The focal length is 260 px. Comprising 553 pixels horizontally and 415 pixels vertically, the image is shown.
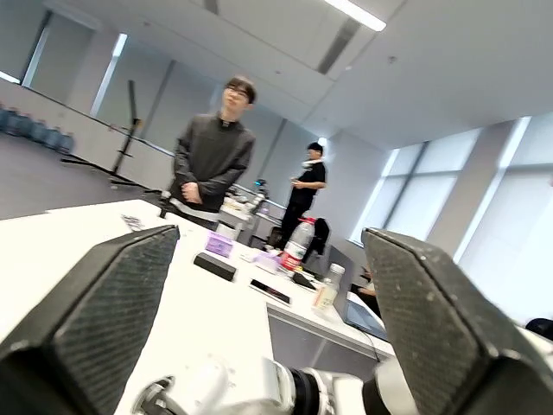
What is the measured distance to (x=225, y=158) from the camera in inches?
58.38

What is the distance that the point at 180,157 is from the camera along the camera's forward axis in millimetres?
1479

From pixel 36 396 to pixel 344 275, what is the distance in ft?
3.619

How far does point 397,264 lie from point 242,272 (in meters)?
1.011

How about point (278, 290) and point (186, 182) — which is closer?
point (278, 290)

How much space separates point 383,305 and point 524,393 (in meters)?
0.043

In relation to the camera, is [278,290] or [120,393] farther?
[278,290]

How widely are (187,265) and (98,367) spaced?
0.859 m

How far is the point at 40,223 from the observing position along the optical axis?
0.668 m

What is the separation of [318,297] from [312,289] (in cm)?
23.5

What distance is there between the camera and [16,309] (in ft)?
1.288

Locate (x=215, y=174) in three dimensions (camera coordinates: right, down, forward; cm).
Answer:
(-35.0, -27.0, 149.1)

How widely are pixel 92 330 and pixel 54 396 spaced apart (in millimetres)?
12

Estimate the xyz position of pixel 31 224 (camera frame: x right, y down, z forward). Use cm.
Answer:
(-60.9, 0.7, 64.7)

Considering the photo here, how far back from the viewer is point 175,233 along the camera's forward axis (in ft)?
0.329

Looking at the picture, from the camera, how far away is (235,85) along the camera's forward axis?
4.614 ft

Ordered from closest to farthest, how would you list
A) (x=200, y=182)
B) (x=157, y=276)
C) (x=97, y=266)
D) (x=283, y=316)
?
(x=97, y=266) < (x=157, y=276) < (x=283, y=316) < (x=200, y=182)

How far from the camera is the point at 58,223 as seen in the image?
721 millimetres

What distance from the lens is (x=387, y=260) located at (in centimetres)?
8.0

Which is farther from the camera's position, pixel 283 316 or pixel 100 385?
pixel 283 316

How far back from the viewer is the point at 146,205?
1.321 m

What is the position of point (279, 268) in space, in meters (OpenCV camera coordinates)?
(0.012, 0.230, 1.277)

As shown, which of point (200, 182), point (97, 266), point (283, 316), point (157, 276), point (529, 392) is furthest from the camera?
point (200, 182)
